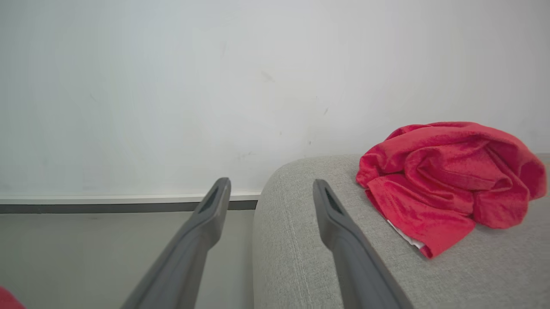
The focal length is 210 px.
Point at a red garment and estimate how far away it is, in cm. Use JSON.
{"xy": [451, 175], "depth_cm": 20.4}
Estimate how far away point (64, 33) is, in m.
0.42
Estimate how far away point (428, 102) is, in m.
0.58
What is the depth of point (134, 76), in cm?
48.1
